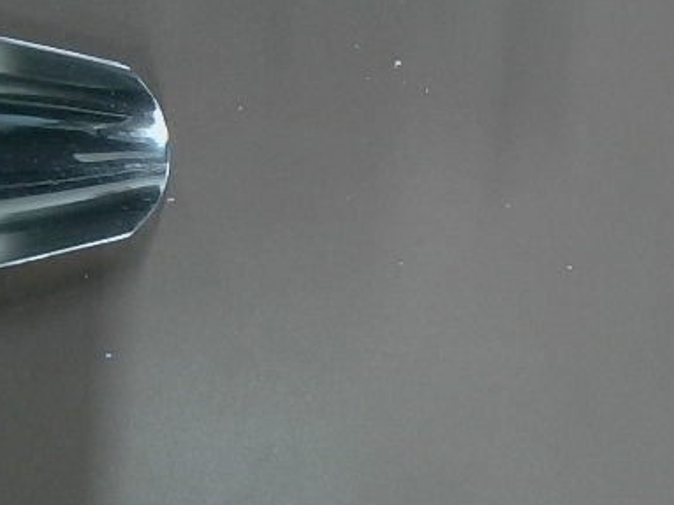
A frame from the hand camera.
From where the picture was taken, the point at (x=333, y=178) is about 0.357 metres away.
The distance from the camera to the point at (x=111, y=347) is 0.357 metres.
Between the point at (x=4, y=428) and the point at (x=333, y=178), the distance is 0.176 metres.
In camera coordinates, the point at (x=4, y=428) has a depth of 0.357 metres.
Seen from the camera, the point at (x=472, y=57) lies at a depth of 0.356 metres.
